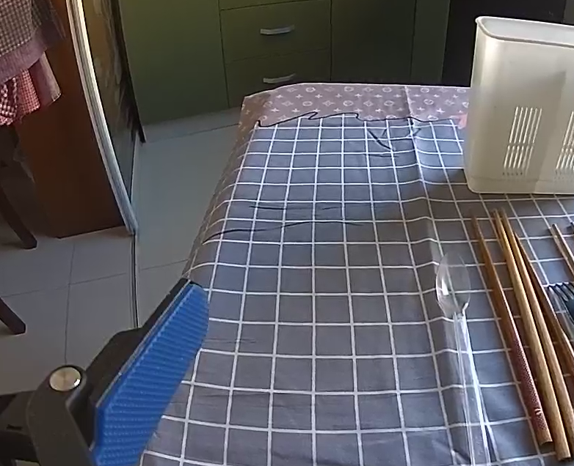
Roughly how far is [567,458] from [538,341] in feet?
0.295

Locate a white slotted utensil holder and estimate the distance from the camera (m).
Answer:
[550,106], 0.321 m

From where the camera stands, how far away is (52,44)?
1052mm

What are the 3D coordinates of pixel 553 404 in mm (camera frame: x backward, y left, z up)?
(-232, -156, -115)

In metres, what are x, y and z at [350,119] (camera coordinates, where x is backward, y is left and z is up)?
(-0.524, -0.075, 0.135)

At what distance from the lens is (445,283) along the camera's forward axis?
1.072 ft

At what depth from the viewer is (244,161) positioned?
47.8cm

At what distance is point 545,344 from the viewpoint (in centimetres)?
26.8

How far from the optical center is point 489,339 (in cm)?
28.5

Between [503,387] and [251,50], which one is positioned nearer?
[503,387]

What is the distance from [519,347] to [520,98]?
0.666ft

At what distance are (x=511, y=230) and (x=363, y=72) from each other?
5.865 feet

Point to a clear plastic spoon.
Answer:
[464, 360]

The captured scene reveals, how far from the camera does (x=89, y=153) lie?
1.298 metres

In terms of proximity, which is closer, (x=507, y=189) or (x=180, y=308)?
(x=180, y=308)

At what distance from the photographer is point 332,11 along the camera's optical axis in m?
1.733

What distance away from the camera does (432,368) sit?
27.6 centimetres

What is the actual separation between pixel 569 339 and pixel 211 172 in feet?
5.231

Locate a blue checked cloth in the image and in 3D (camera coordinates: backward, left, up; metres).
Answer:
(338, 266), at (-0.355, -0.040, -0.026)

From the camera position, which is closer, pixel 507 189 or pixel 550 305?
pixel 550 305
